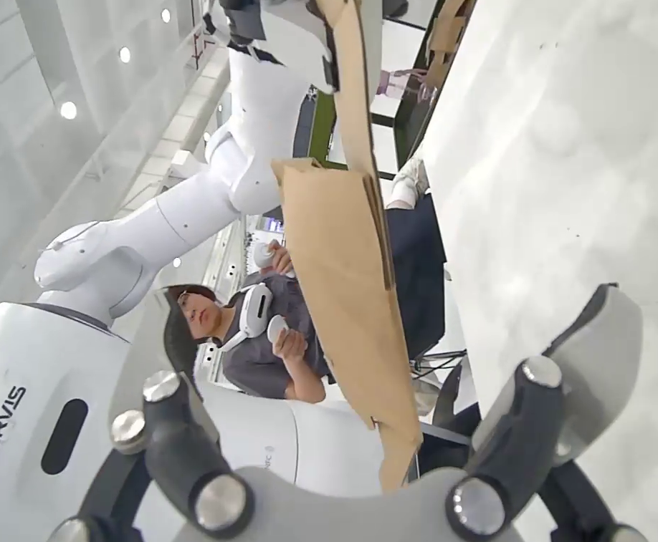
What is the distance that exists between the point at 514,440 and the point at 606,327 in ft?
0.12

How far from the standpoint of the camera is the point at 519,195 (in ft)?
0.96

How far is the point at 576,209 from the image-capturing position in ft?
0.74

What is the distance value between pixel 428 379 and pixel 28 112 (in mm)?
5377

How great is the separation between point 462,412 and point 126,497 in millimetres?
806

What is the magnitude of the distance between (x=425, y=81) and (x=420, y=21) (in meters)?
0.53

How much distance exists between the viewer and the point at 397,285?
64.4cm

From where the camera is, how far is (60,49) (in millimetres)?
4241

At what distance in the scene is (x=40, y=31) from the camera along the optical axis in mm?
3953

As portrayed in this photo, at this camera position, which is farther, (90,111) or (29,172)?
(90,111)

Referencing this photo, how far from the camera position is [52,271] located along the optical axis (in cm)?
48.2

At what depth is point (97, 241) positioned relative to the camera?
0.49m

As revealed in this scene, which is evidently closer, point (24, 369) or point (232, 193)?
point (24, 369)

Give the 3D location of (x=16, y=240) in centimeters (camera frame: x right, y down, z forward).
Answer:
(-375.8, -35.6, 423.6)

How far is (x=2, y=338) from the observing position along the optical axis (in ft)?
1.24

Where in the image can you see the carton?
[346,261]

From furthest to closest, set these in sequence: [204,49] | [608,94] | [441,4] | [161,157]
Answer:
[204,49]
[161,157]
[441,4]
[608,94]

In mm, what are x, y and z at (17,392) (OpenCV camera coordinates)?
(-298, 116, 333)
